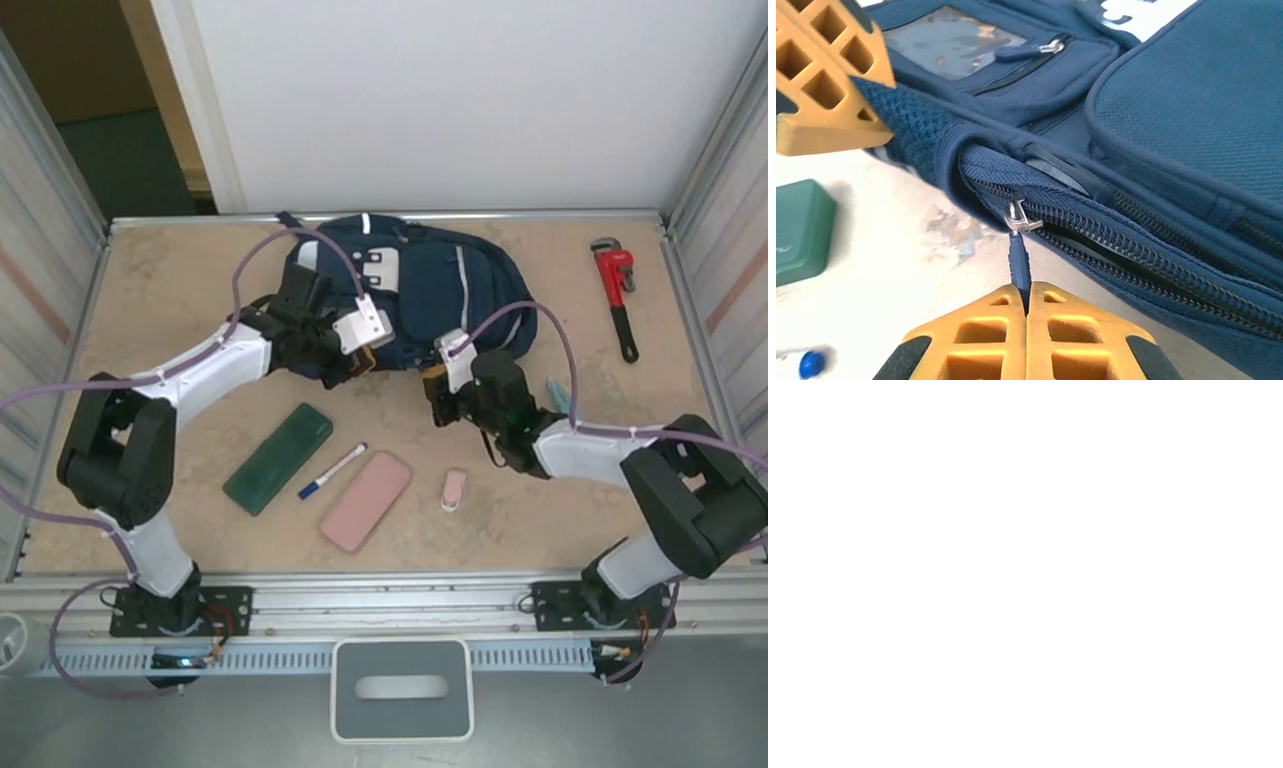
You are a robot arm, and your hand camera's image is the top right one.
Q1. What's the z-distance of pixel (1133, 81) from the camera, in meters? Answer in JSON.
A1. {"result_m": 0.150}

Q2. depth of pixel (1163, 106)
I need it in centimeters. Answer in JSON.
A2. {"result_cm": 14.2}

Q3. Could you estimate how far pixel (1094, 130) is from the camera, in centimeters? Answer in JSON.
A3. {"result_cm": 13.4}

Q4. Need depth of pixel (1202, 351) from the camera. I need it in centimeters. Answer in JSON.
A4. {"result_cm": 16.0}

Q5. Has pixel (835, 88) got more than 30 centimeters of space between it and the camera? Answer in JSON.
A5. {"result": false}

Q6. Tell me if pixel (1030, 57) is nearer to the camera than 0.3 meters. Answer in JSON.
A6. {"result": true}

